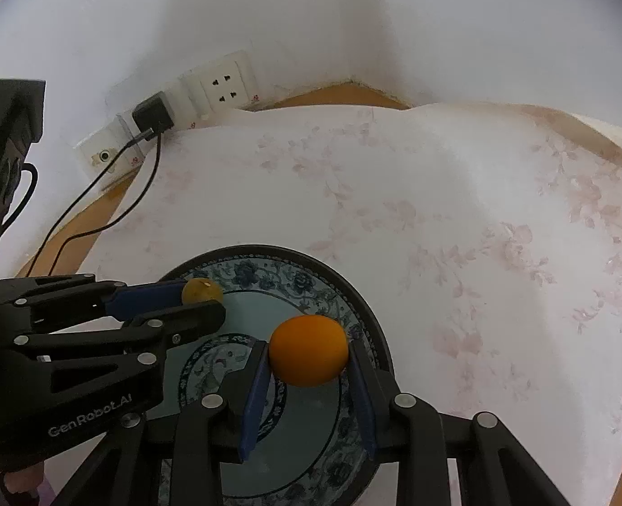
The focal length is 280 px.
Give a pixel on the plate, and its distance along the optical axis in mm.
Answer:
(357,331), 136 mm

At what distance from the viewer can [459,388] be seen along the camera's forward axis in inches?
4.64

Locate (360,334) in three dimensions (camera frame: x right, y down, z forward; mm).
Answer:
(25, 41, 134)

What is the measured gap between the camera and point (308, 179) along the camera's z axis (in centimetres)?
23.3

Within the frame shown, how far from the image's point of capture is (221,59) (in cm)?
28.5

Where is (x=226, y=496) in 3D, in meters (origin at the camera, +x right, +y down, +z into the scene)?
(-0.044, 0.123, 0.096)

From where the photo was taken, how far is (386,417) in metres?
0.069

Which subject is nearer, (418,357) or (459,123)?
(418,357)

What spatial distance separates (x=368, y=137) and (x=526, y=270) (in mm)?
183

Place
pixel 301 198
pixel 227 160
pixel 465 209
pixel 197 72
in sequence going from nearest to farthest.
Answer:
pixel 465 209, pixel 301 198, pixel 227 160, pixel 197 72

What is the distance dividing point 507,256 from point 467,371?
88mm

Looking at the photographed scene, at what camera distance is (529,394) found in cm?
10.3

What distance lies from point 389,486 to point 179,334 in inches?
4.93

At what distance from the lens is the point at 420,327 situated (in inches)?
5.64

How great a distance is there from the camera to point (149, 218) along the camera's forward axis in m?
0.251

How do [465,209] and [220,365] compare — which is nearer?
[220,365]

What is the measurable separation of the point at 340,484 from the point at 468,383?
0.272ft

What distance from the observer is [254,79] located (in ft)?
1.066
